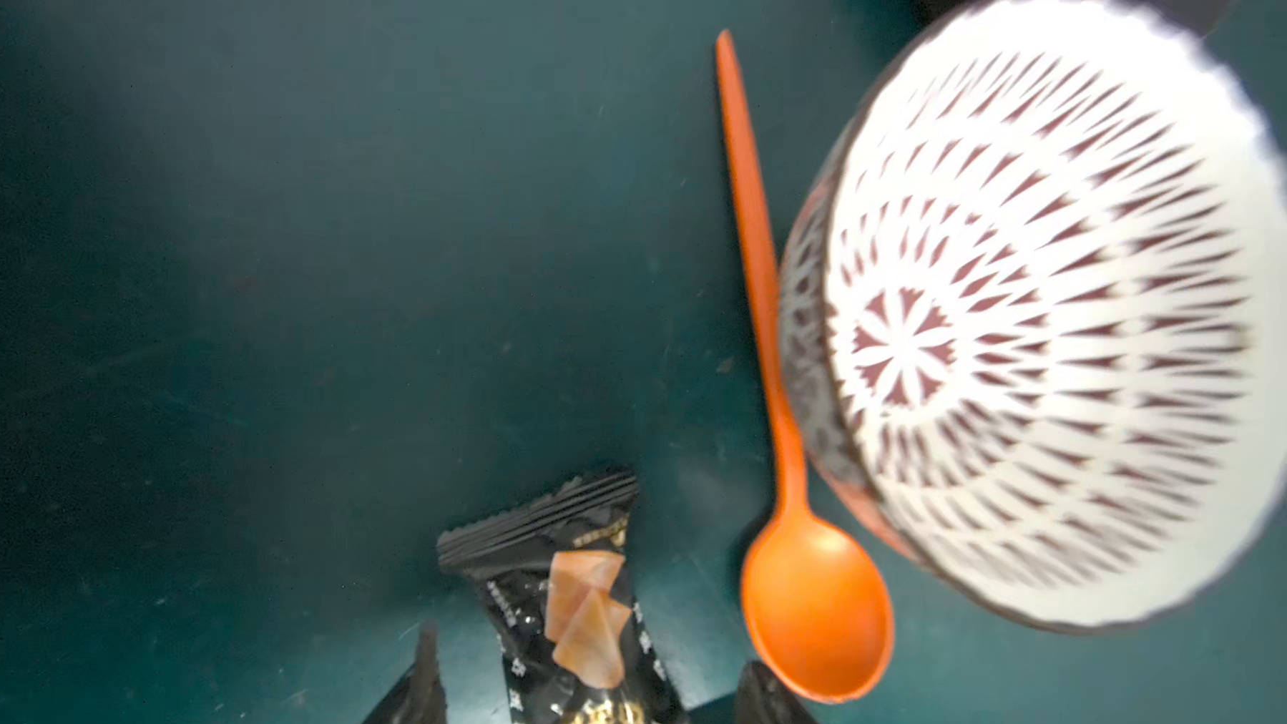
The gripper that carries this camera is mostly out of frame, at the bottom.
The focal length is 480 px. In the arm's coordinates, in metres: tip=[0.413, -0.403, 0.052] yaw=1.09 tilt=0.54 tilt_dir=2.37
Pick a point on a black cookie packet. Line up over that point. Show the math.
Black cookie packet: at (581, 655)
Spot straight below the gripper: (577, 637)
Error right in the picture ~ 0.001 m
Error up in the picture ~ -0.005 m
Picture right, in the arm's axes = (cos(yaw), sin(yaw)) = (cos(1.09), sin(1.09)) = (0.462, 0.887)
Picture up, in the arm's axes = (-sin(yaw), cos(yaw)) = (-0.887, 0.462)
Move = error right * picture right + error up * picture up = 0.001 * (0.462, 0.887) + (-0.005) * (-0.887, 0.462) = (0.005, -0.001) m
Target = tip + move = (0.413, -0.403) + (0.005, -0.001) = (0.418, -0.404) m
Distance to move = sqrt(0.005**2 + (-0.001)**2) = 0.005 m
Lined up before the move (within 0.02 m)? 0.005 < 0.02, so yes
